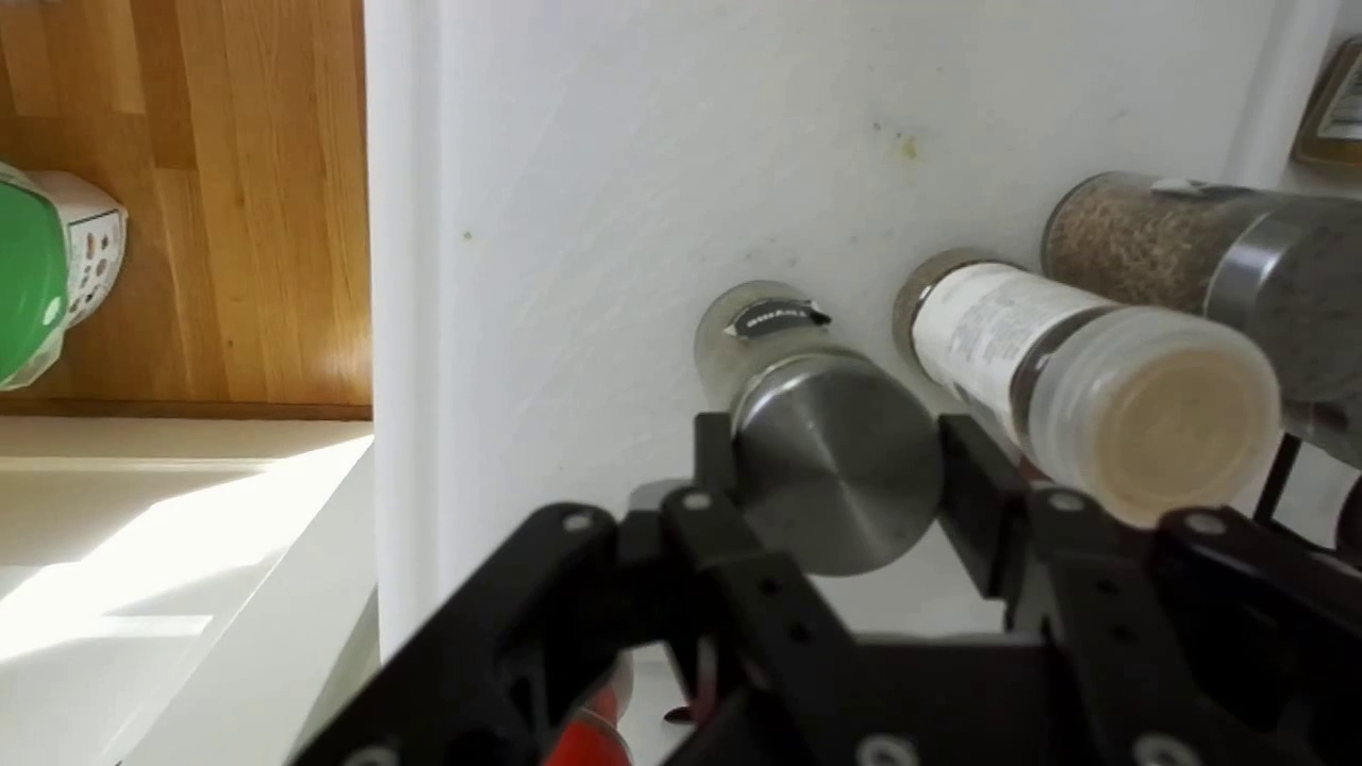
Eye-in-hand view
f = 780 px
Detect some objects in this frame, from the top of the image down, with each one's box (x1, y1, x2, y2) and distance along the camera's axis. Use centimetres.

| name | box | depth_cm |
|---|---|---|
| green lidded container | [0, 163, 68, 389] | 95.5 |
| brown glass jar | [1042, 172, 1283, 315] | 21.7 |
| spice jar with white label | [893, 249, 1279, 528] | 15.9 |

